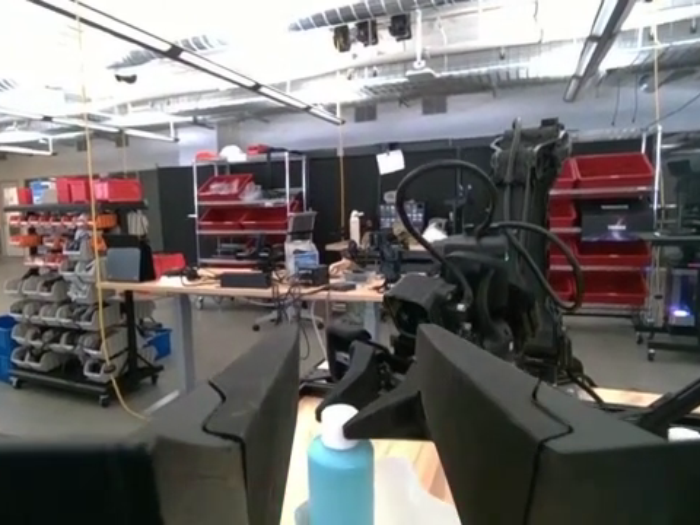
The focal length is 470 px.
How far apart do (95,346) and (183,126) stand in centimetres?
357.3

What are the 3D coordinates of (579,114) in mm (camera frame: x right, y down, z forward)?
(2290, -1481, 4880)

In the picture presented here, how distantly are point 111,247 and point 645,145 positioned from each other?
176.62 inches

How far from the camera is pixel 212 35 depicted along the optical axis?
374.6 cm

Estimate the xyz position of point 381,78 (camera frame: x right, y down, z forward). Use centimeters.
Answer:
(32.0, -192.9, 498.1)

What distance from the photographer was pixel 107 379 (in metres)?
2.708

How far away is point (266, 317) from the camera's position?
480.4cm

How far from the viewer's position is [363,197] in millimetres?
4974

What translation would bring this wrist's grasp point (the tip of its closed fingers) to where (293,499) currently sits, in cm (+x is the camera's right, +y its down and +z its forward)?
(-6.5, 24.3, 40.6)

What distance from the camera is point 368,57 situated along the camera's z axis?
4517 mm

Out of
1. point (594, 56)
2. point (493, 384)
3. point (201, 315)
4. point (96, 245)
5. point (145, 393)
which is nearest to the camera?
point (493, 384)

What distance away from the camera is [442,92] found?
5109 mm

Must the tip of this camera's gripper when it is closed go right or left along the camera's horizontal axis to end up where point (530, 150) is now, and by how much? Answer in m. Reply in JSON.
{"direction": "right", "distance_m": 0.207}

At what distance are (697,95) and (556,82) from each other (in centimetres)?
120.6

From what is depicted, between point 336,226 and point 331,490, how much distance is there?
4677mm

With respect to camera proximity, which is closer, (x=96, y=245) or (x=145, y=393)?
(x=96, y=245)

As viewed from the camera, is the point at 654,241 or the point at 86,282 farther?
the point at 654,241

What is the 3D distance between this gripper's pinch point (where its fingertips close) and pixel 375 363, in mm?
295

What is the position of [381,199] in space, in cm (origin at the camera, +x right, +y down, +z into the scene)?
(31.6, -65.6, 494.4)

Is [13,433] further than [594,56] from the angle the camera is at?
No

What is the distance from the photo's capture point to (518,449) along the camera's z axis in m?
0.064

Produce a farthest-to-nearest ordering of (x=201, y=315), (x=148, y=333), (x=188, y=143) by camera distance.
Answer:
(x=188, y=143), (x=201, y=315), (x=148, y=333)

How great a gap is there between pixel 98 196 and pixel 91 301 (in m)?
0.616

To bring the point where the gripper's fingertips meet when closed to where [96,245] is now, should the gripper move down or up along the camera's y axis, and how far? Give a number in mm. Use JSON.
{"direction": "up", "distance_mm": 114}

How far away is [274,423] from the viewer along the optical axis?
0.076 m

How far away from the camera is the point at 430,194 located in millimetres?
4856

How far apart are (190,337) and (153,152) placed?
3.475m
